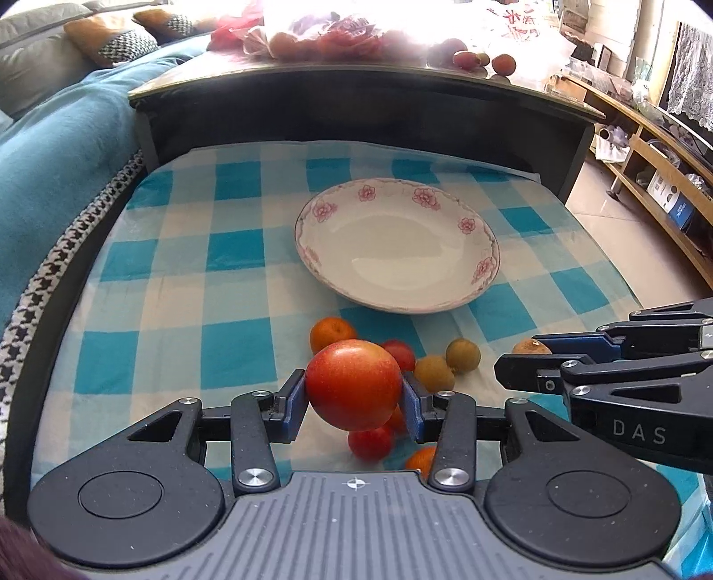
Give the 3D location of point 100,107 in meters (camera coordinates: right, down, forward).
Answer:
(-0.332, -0.253, 0.280)

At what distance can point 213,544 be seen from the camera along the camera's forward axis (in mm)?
40

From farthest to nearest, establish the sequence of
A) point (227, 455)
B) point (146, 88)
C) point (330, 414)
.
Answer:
point (146, 88) > point (227, 455) > point (330, 414)

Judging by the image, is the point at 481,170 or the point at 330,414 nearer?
the point at 330,414

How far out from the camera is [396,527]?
4.8cm

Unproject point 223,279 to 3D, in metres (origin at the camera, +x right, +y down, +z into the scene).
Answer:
(-0.118, -0.021, 0.281)

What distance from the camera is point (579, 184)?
1.129 meters

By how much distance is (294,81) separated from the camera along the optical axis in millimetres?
301

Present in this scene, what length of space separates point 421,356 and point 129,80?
22.91 inches

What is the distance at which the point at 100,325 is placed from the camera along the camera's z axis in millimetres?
224

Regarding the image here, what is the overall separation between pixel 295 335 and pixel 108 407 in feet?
0.523

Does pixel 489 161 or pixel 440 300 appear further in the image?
pixel 489 161

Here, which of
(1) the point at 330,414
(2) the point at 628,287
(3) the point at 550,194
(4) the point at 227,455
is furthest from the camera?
(3) the point at 550,194

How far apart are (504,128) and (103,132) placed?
52.5 centimetres

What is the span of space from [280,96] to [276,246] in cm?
17.9

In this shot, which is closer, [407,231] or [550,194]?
[407,231]

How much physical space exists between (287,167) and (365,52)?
0.567 ft

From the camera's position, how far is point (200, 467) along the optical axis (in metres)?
0.060

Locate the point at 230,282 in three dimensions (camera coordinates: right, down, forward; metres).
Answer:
(-0.110, -0.018, 0.279)

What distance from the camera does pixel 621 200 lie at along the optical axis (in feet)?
3.504

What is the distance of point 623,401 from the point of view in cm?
8.5

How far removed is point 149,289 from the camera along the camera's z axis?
0.851 ft

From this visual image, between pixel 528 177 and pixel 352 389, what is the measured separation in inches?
17.88
